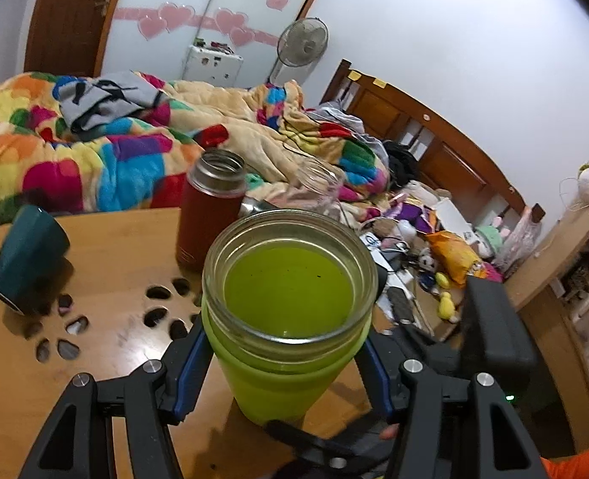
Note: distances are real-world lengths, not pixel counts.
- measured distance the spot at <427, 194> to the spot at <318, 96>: 1185 millimetres
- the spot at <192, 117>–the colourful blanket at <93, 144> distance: 338 millimetres
